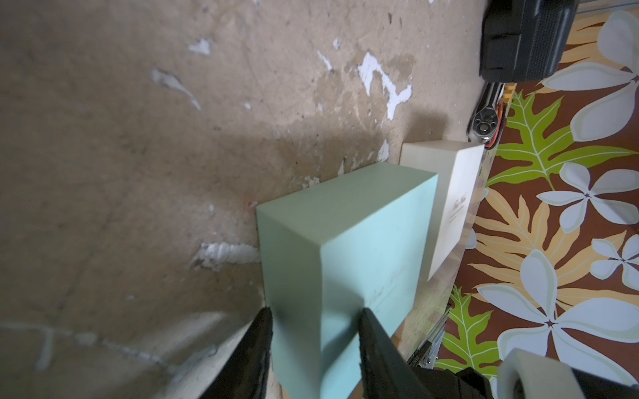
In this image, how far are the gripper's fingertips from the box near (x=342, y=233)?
Something like 49 mm.

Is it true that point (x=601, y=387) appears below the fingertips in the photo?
Yes.

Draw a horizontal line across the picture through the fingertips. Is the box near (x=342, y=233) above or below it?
In the picture, the box near (x=342, y=233) is above the fingertips.

